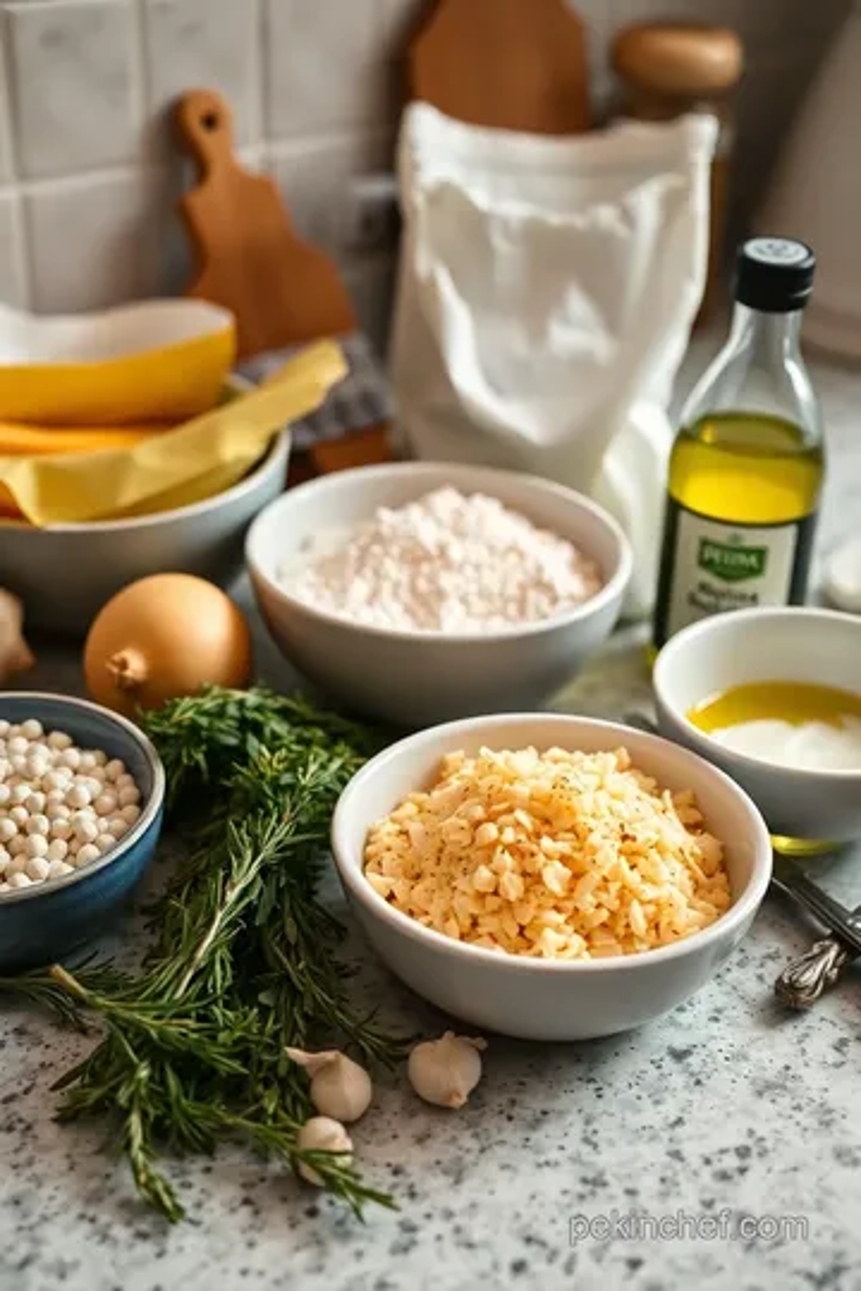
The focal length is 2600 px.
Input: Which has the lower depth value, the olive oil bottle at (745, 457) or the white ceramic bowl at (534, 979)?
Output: white ceramic bowl
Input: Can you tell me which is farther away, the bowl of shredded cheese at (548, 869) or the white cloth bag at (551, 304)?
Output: white cloth bag
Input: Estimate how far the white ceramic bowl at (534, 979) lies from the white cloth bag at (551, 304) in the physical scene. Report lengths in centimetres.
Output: 41.0
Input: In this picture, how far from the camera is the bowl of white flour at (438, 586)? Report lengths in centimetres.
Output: 110.0
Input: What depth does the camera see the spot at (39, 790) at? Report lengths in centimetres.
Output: 100.0
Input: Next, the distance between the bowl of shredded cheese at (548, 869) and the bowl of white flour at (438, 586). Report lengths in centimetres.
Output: 20.0
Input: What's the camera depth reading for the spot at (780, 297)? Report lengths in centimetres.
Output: 106.5
